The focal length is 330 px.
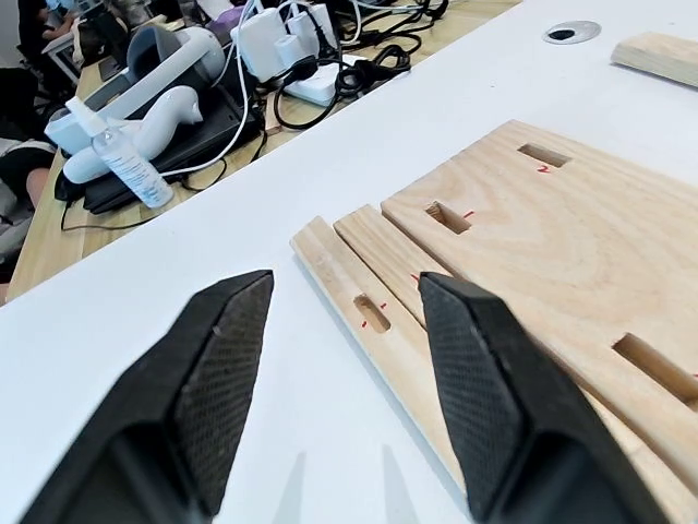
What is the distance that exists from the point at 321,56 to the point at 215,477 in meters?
0.548

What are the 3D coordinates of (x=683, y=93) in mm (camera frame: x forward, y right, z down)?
(270, 282, -149)

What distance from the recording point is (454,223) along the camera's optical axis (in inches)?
9.22

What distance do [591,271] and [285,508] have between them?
0.203 metres

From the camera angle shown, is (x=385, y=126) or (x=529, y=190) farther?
(x=385, y=126)

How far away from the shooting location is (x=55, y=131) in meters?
0.450

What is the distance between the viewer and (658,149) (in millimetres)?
243

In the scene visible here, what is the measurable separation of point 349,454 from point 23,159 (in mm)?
908

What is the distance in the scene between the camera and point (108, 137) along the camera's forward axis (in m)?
0.355

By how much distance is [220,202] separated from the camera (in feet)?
1.221

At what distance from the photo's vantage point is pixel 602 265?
177 millimetres

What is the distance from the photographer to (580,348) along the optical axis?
157mm

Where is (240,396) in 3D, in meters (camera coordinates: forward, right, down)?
(0.077, -0.025, 0.029)

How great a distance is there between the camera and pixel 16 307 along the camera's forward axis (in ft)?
1.179

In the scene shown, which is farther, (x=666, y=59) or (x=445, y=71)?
(x=445, y=71)

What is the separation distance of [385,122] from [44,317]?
0.414 meters

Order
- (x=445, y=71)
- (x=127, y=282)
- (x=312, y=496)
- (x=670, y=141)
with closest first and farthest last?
1. (x=312, y=496)
2. (x=670, y=141)
3. (x=127, y=282)
4. (x=445, y=71)

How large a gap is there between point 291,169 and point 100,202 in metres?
0.259

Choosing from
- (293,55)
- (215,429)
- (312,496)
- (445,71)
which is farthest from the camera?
(293,55)

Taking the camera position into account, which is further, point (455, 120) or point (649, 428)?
point (455, 120)

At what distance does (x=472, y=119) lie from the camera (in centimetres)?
33.2

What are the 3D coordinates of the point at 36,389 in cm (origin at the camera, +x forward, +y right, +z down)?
(27.5, -26.0, 9.9)

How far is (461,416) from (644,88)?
373mm
